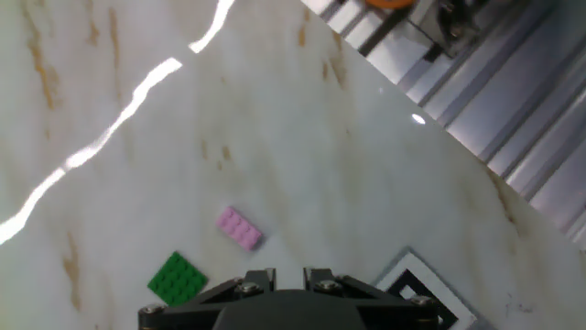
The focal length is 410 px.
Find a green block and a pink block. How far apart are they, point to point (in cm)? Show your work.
Green block: pixel (178, 282), depth ≈ 30.3 cm
Pink block: pixel (231, 223), depth ≈ 30.0 cm
Offset in the image plane ≈ 5.9 cm
Depth offset = 30.3 - 30.0 = 0.3 cm
Total distance = sqrt(offset in the image plane^2 + depth offset^2) = sqrt(5.9^2 + 0.3^2) = 5.9 cm
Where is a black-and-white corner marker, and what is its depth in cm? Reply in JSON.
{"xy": [407, 280], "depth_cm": 30.0}
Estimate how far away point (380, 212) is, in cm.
30.7
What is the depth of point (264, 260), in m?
0.305
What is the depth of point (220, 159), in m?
0.313
